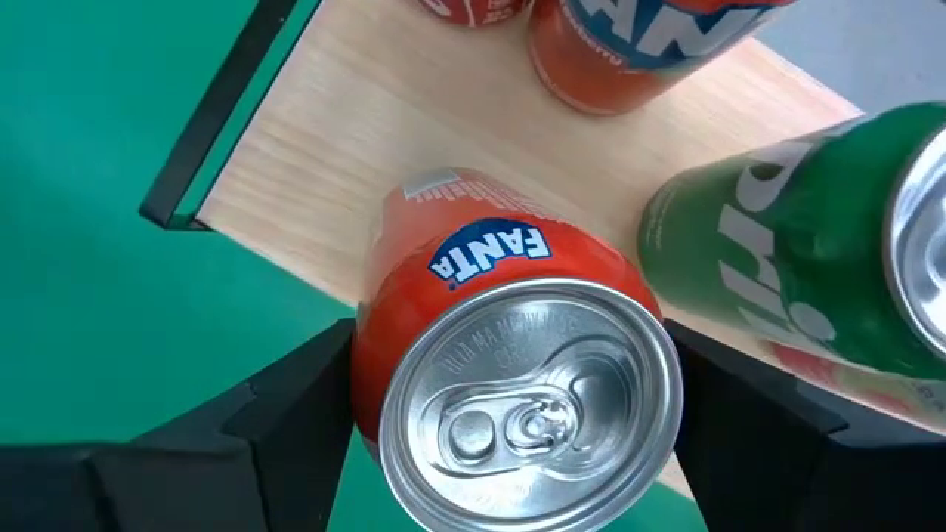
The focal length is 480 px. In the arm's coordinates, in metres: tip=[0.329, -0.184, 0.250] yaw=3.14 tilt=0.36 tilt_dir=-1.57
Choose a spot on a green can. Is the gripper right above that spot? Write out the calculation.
Green can: pixel (793, 231)
Where the gripper would land: (517, 344)
Gap right in the image ≈ 0.066 m
Gap up in the image ≈ 0.026 m
Image right, in the arm's axes = (cos(yaw), sin(yaw)) = (cos(3.14), sin(3.14)) = (-1.000, 0.002)
Image up, in the arm's axes = (-sin(yaw), cos(yaw)) = (-0.002, -1.000)
Move = gap right × image right + gap up × image up = 0.066 × (-1.000, 0.002) + 0.026 × (-0.002, -1.000) = (-0.066, -0.026) m
Target = tip + move = (0.329, -0.184) + (-0.066, -0.026) = (0.263, -0.210) m
Length of the move = √((-0.066)² + (-0.026)²) = 0.071 m
Lined up (within 0.02 m)? 0.071 ≥ 0.02, so no
